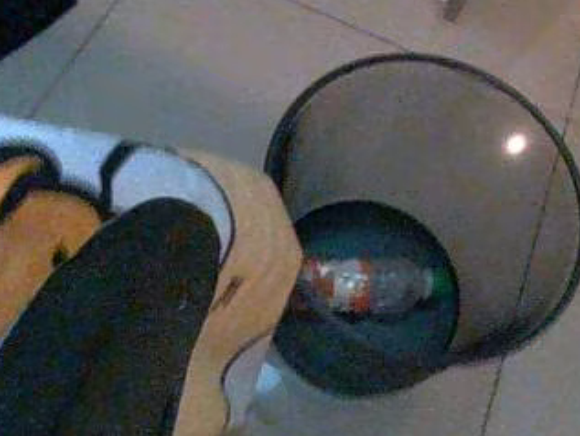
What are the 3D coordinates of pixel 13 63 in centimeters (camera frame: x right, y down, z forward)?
(-30.6, -17.4, 86.7)

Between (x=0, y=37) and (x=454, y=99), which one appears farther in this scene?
(x=0, y=37)

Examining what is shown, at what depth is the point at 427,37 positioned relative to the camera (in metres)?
0.907

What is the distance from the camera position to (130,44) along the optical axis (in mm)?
881

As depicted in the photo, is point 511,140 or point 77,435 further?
point 511,140

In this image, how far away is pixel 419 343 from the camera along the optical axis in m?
0.745

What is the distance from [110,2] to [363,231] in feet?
1.344

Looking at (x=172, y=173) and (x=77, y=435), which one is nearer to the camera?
(x=77, y=435)

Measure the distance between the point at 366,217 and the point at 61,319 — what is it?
27.90 inches

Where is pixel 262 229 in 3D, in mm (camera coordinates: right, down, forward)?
(-13, 6, 396)

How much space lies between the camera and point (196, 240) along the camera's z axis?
9.9 centimetres

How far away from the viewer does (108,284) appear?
0.082 m

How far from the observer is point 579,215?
1.765 feet

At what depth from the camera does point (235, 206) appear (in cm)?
37.2

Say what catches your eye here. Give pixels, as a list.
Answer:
- mesh wastebasket [531, 202]

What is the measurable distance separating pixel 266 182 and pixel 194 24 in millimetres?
520

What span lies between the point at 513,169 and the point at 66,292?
0.583m

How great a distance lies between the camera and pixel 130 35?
0.884m
